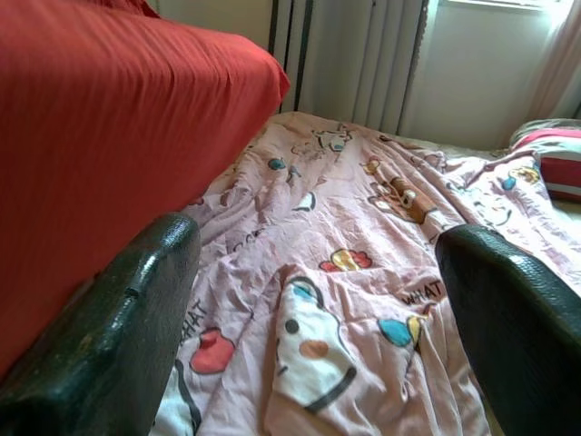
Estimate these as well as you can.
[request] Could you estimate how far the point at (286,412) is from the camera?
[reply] approx. 355 millimetres
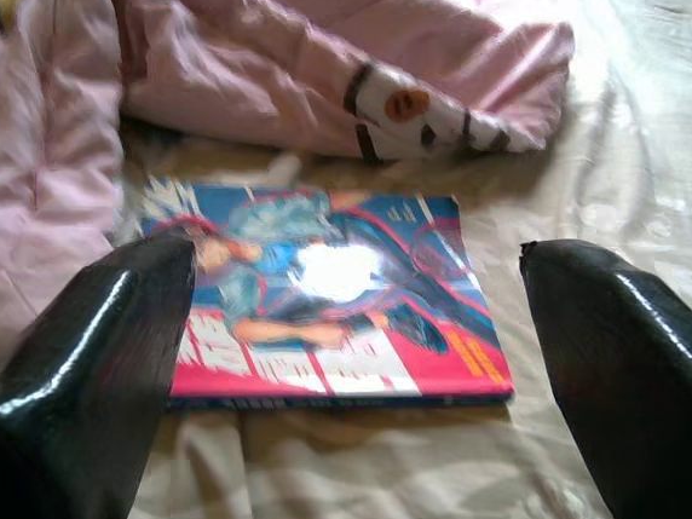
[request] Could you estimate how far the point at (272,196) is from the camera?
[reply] approx. 311 millimetres
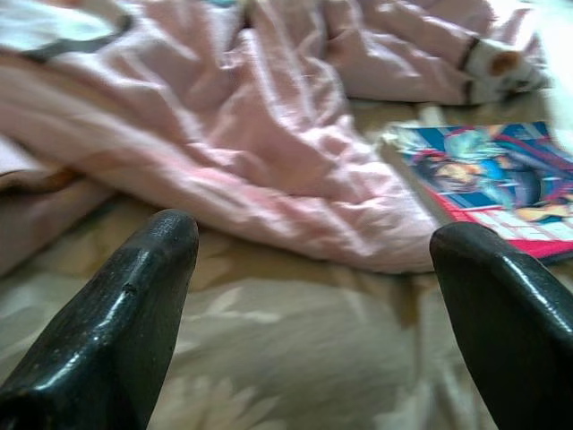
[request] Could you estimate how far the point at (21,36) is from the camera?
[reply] approx. 194 millimetres
